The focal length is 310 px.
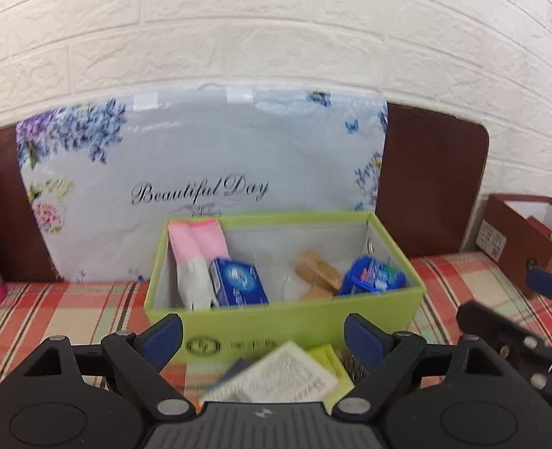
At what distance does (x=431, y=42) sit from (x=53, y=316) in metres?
0.654

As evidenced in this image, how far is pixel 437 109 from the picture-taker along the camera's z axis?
392 millimetres

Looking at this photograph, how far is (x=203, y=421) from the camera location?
0.053m

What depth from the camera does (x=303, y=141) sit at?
364mm

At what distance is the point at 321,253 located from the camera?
43.9 centimetres

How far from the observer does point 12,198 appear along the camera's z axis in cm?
31.6

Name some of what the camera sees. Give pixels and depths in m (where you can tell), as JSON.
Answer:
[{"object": "brown box", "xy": [535, 244]}, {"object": "yellow-green pack", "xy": [333, 366], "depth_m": 0.283}, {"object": "blue tablet pack", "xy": [240, 281], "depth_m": 0.350}, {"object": "lime-green box", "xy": [300, 327], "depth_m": 0.285}, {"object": "floral bag", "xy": [205, 170], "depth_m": 0.359}, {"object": "printed leaflet", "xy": [279, 376], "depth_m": 0.251}]

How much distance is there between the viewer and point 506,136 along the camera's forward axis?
43.3 centimetres

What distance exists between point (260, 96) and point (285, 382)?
0.300m

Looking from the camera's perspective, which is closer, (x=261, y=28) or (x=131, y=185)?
(x=261, y=28)

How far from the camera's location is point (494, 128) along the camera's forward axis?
422 mm

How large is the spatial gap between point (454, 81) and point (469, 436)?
482 mm

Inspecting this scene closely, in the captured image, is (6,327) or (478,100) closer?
(6,327)

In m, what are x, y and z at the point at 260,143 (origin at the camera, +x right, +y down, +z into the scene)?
(-0.017, -0.096, 0.356)

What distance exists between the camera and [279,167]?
0.374m

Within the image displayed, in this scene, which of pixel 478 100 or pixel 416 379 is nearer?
pixel 416 379

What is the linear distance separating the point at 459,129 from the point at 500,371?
0.432 metres

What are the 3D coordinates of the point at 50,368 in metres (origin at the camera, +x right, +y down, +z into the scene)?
(-0.071, 0.044, 0.069)
